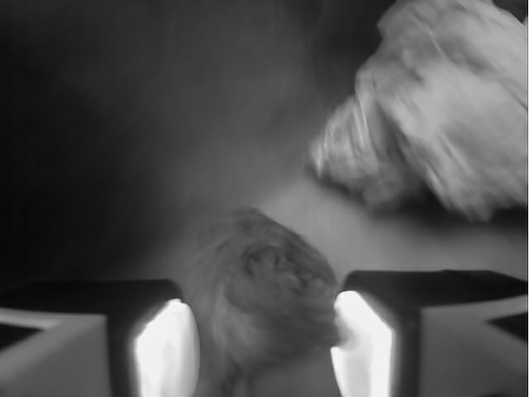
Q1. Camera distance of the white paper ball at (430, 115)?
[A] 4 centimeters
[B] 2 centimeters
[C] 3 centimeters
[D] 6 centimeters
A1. A

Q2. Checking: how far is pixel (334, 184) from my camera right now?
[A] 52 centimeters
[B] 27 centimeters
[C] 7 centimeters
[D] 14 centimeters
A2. C

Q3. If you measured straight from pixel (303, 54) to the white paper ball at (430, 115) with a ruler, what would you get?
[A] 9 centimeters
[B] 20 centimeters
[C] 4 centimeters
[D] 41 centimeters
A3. C

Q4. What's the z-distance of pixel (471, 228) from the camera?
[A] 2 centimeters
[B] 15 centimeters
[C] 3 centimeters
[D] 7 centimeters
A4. D

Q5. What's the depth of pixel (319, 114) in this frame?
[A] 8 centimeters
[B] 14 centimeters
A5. A

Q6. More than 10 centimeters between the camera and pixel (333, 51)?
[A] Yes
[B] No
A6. B

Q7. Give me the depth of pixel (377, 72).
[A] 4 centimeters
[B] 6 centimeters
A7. B

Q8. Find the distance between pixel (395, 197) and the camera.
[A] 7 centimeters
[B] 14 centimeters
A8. A

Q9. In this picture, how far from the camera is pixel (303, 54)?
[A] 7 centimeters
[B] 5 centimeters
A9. A

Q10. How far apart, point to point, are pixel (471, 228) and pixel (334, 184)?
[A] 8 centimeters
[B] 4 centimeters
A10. B

